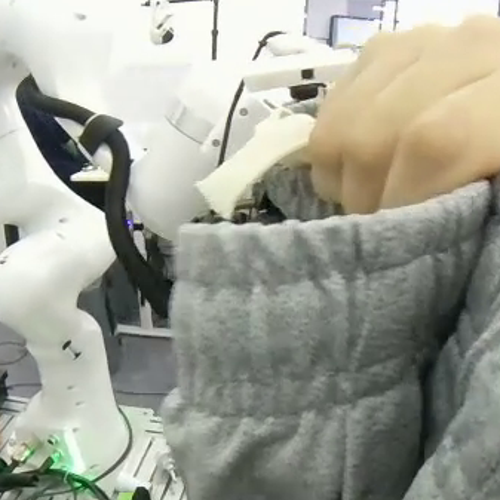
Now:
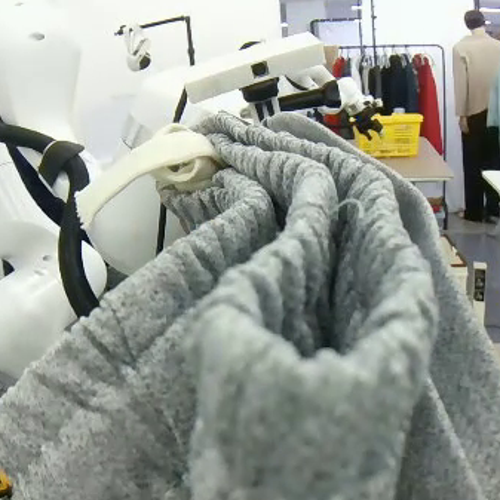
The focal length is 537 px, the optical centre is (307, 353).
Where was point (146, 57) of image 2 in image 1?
[169, 31]
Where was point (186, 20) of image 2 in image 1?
[214, 0]
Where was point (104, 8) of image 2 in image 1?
out of view
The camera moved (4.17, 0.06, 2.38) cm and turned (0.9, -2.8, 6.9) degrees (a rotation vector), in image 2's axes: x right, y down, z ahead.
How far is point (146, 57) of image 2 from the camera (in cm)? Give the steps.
In image 1: (169, 31)
Lens distortion: too large to triangulate
Estimated depth ≈ 211.1 cm
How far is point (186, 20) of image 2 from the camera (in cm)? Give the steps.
In image 1: (214, 0)
Lens distortion: too large to triangulate
Estimated depth ≈ 208.4 cm
